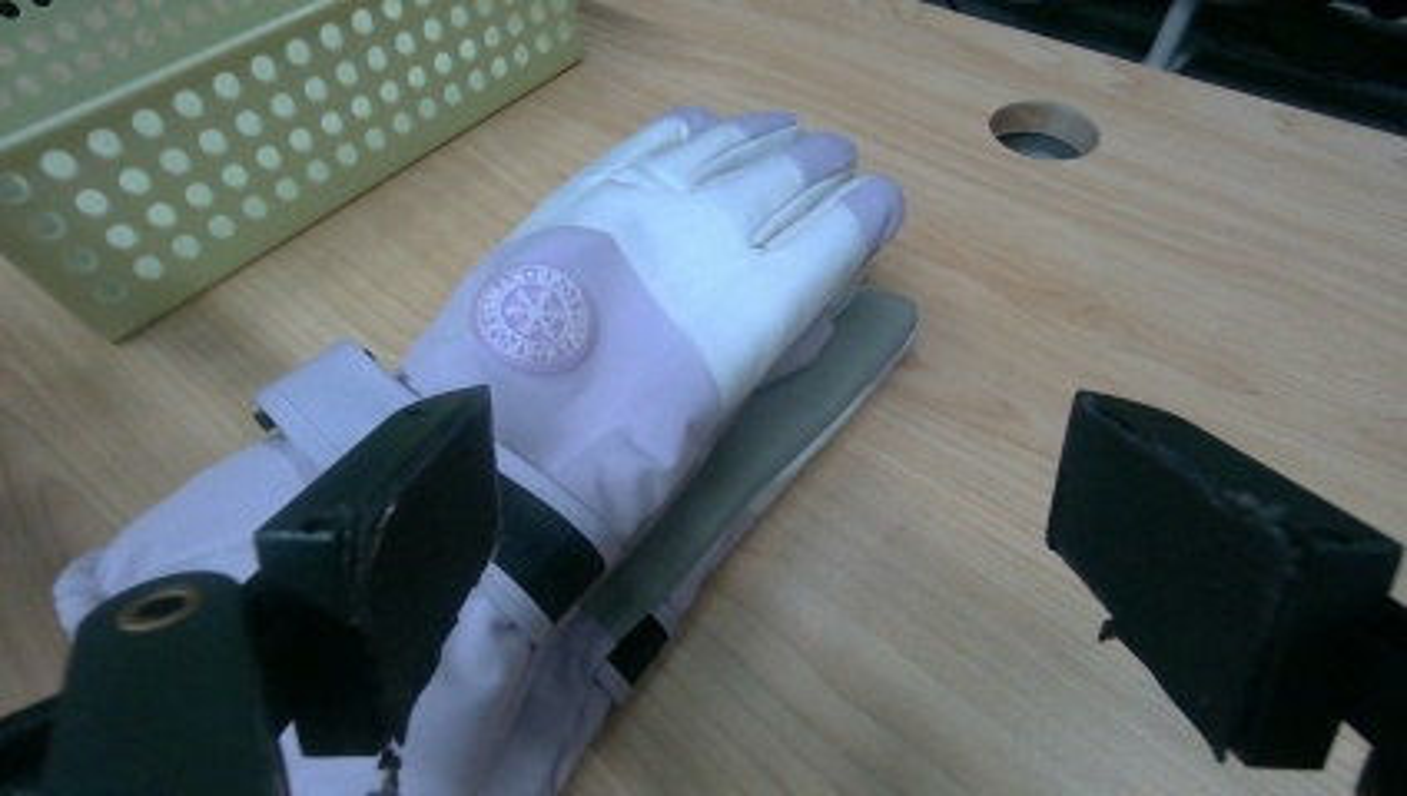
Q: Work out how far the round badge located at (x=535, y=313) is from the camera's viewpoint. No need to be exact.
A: 7 inches
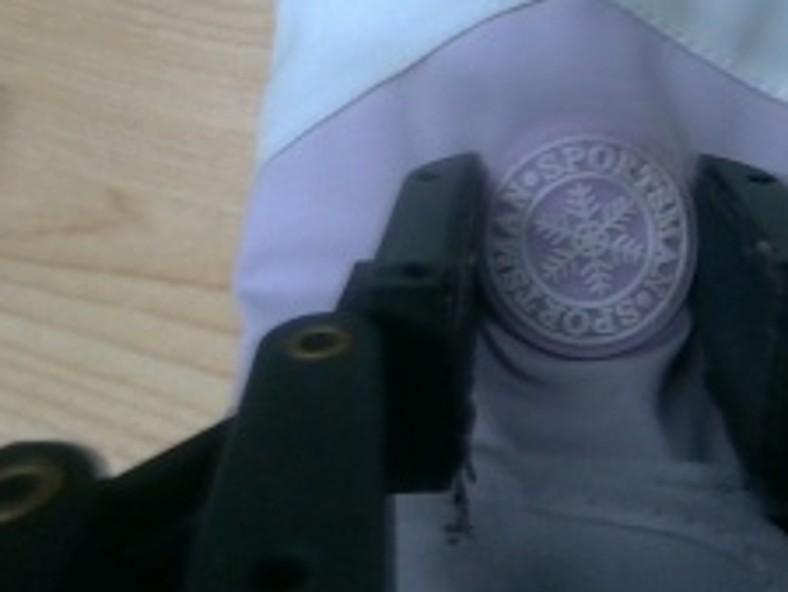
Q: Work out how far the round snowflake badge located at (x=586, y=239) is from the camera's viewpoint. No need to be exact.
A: 4 inches
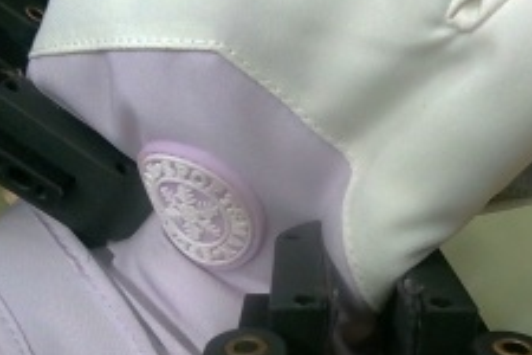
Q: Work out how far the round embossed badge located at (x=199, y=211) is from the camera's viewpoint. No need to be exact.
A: 4 inches
